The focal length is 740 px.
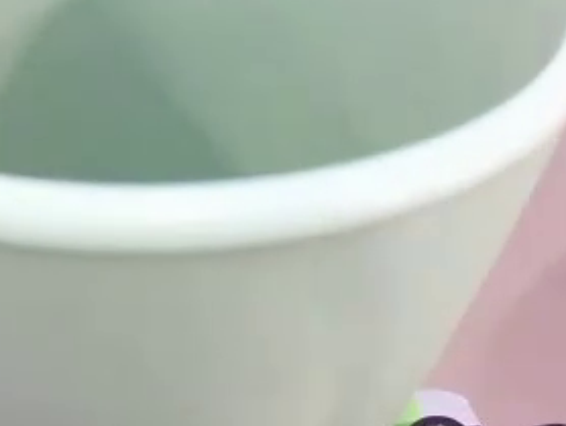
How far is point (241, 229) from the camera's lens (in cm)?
4.7

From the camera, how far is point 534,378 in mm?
443

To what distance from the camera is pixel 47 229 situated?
0.045m

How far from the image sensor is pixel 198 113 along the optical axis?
0.130m

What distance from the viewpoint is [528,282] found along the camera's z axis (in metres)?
0.494

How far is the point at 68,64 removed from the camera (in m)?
0.118
